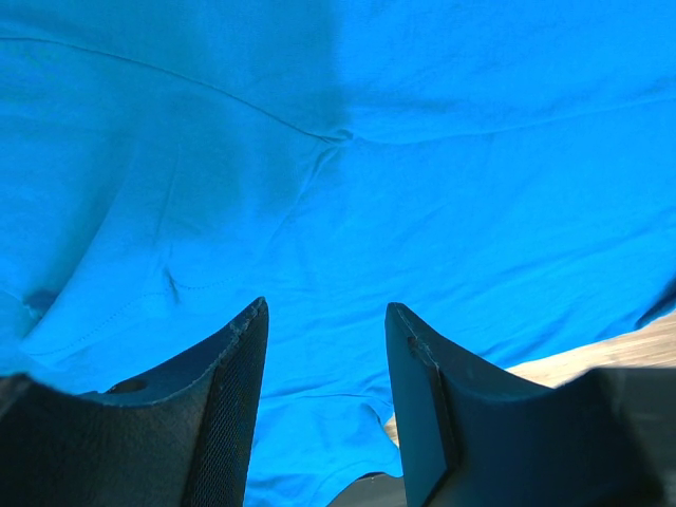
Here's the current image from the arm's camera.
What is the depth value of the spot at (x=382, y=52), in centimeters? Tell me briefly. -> The spot at (x=382, y=52) has a depth from the camera of 16.8 cm.
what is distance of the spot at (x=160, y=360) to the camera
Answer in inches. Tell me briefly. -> The distance from the camera to the spot at (x=160, y=360) is 9.4 in.
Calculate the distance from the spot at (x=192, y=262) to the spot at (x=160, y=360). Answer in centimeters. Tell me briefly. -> Going straight from the spot at (x=192, y=262) to the spot at (x=160, y=360) covers 7.6 cm.
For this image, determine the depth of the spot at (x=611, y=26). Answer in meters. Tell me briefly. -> From the lens, the spot at (x=611, y=26) is about 0.180 m away.
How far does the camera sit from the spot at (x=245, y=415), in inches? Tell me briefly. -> Looking through the camera, the spot at (x=245, y=415) is about 4.2 in away.
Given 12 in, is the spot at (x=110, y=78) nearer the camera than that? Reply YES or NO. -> YES
